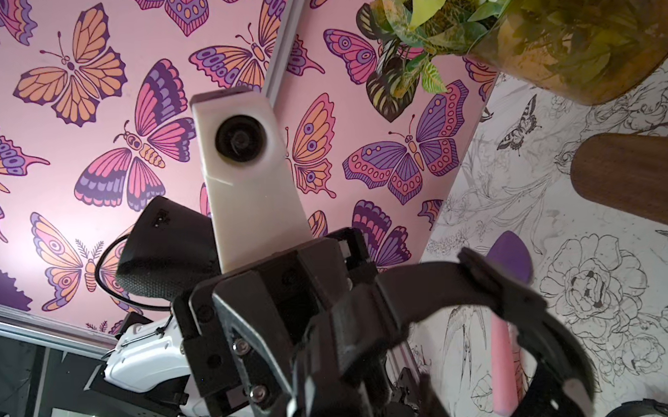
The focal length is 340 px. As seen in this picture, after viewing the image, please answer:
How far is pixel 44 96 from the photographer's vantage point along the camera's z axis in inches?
26.60

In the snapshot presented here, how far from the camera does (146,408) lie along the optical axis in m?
0.438

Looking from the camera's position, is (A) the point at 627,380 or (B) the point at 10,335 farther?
(B) the point at 10,335

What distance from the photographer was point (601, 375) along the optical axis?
279 mm

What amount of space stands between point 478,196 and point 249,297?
1.631 ft

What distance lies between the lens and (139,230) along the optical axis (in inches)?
8.82

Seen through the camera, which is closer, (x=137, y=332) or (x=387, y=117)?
(x=137, y=332)

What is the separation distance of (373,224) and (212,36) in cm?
46.7

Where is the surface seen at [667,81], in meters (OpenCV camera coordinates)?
(0.307, -0.108, 0.300)

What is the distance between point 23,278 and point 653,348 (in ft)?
3.359

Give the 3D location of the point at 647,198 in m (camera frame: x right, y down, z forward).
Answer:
(0.201, -0.006, 0.209)

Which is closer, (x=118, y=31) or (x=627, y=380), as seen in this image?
(x=627, y=380)

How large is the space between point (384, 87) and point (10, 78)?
69.0cm

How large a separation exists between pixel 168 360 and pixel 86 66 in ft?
1.861

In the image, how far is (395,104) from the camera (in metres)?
0.451

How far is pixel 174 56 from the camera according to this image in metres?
0.668

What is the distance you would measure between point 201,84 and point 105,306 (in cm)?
49.6

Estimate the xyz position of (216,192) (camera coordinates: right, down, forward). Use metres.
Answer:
(-0.053, -0.006, 0.160)

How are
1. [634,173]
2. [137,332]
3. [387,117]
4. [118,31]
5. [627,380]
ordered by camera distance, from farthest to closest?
[118,31] → [387,117] → [137,332] → [627,380] → [634,173]

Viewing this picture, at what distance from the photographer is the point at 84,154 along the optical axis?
70.3 centimetres

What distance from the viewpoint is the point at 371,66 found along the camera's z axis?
684 mm

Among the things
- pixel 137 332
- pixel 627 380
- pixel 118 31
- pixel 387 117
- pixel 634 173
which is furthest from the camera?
pixel 118 31

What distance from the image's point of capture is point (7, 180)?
0.705 metres
